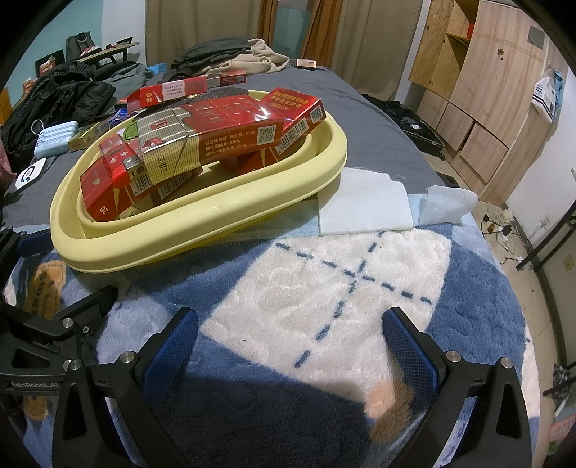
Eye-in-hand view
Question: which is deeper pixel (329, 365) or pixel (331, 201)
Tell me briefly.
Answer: Pixel (331, 201), it's more distant.

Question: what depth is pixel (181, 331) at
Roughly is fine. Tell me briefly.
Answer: It's roughly 8 cm from the lens.

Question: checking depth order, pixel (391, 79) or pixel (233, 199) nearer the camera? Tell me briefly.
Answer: Pretty sure it's pixel (233, 199).

